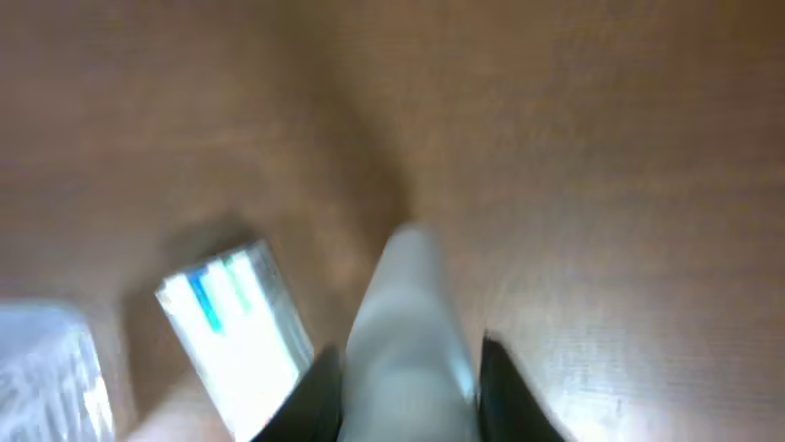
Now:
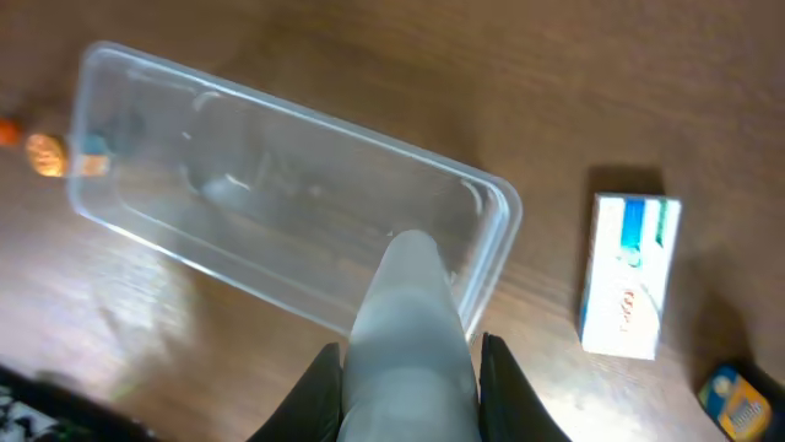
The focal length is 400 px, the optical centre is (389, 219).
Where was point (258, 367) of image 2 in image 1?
out of view
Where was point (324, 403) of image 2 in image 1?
on the gripper
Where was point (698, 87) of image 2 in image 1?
[224, 92]
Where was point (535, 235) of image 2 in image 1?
[160, 339]
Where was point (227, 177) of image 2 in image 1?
out of view
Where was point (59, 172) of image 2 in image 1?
out of view
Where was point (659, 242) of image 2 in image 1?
[250, 313]
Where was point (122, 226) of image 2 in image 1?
out of view
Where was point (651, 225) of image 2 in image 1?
[229, 296]
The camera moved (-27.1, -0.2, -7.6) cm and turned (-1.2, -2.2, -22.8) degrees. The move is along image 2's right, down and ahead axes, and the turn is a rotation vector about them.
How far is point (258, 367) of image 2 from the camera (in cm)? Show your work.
Same point in image 1: out of view, so can't triangulate
Depth ≈ 41.2 cm
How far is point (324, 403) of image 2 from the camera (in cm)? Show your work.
Same point in image 1: it moves with the camera, so can't triangulate
Depth ≈ 7.4 cm
